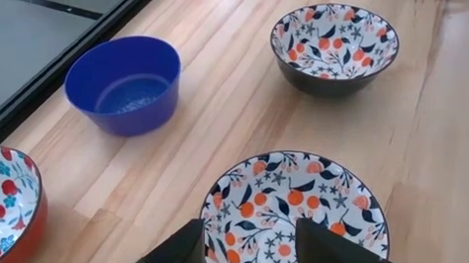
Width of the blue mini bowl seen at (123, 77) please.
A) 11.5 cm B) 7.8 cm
A
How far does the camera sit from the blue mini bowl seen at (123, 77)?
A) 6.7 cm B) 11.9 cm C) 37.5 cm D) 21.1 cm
C
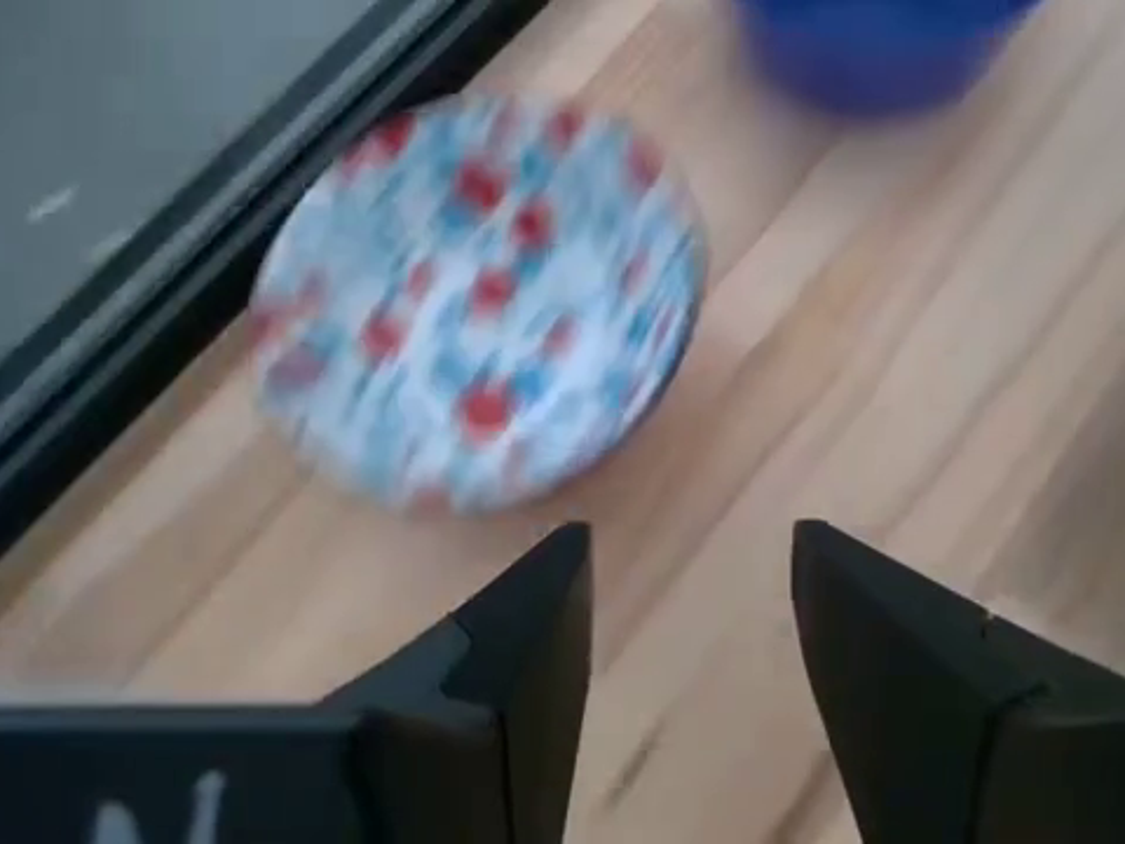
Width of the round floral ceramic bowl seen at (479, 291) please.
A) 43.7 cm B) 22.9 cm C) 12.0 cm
C
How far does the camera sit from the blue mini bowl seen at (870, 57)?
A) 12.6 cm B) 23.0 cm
B
